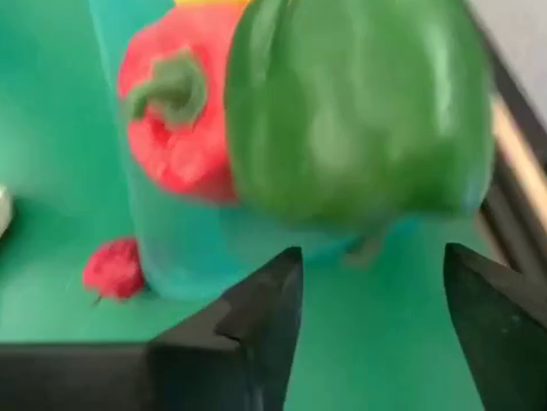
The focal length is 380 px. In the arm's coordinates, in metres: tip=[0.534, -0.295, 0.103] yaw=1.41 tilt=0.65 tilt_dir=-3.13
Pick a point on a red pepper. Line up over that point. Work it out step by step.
Red pepper: at (172, 70)
Where the gripper would land: (373, 285)
Error right in the picture ≈ -0.072 m
Error up in the picture ≈ 0.076 m
Picture right, in the arm's axes = (cos(yaw), sin(yaw)) = (cos(1.41), sin(1.41)) = (0.160, 0.987)
Picture up, in the arm's axes = (-sin(yaw), cos(yaw)) = (-0.987, 0.160)
Move = error right * picture right + error up * picture up = -0.072 * (0.160, 0.987) + 0.076 * (-0.987, 0.160) = (-0.087, -0.059) m
Goal = tip + move = (0.534, -0.295) + (-0.087, -0.059) = (0.447, -0.354) m
Length of the move = sqrt((-0.087)^2 + (-0.059)^2) = 0.105 m
Lined up before moving (within 0.02 m)? 0.105 >= 0.02, so no
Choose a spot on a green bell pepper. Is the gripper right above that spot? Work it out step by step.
Green bell pepper: at (357, 90)
Where the gripper would land: (373, 285)
Error right in the picture ≈ 0.001 m
Error up in the picture ≈ 0.038 m
Picture right, in the arm's axes = (cos(yaw), sin(yaw)) = (cos(1.41), sin(1.41)) = (0.160, 0.987)
Picture up, in the arm's axes = (-sin(yaw), cos(yaw)) = (-0.987, 0.160)
Move = error right * picture right + error up * picture up = 0.001 * (0.160, 0.987) + 0.038 * (-0.987, 0.160) = (-0.037, 0.007) m
Goal = tip + move = (0.534, -0.295) + (-0.037, 0.007) = (0.497, -0.288) m
Length of the move = sqrt((-0.037)^2 + 0.007^2) = 0.038 m
Lined up (within 0.02 m)? 0.038 >= 0.02, so no
